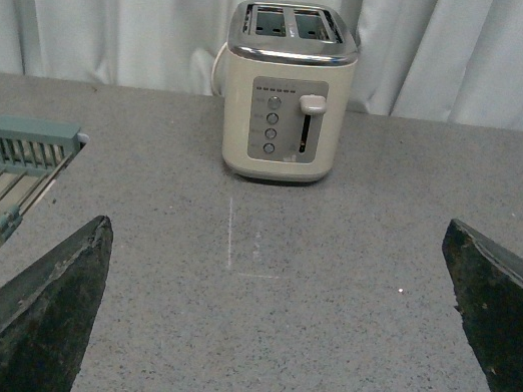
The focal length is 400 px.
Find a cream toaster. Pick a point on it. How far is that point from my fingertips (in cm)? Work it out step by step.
Where the fingertips would meet: pixel (272, 241), depth ~ 10.2 cm
Cream toaster: pixel (292, 50), depth ~ 43.6 cm
Ahead = object depth - fingertip depth = 43.6 - 10.2 = 33.4 cm
Right of the fingertips ~ 5.1 cm
Down from the fingertips ~ -13.8 cm
Total distance = sqrt(ahead**2 + right**2 + down**2) = sqrt(33.4**2 + 5.1**2 + (-13.8)**2) = 36.5 cm
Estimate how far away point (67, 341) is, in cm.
7.9
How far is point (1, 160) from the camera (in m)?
0.642
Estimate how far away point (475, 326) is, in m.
0.086
